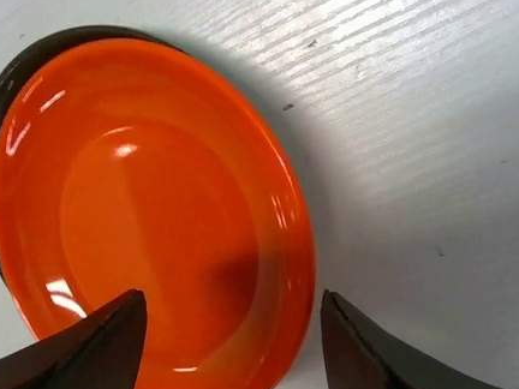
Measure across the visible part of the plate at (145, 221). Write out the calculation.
True size ≈ 14.1 cm
Edges: (10, 105), (297, 351)
Apparent size = √((297 - 10)² + (351 - 105)²) = 378 px
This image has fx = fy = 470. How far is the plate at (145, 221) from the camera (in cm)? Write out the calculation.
Depth = focal length · true size / apparent size = 470 · 14.1 / 378 = 17.5 cm
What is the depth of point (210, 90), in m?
0.152
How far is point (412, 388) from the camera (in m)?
0.075
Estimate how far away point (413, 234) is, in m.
0.166
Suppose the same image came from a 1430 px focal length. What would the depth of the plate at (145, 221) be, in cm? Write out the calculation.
Depth = focal length · true size / apparent size = 1430 · 14.1 / 378 = 53.3 cm
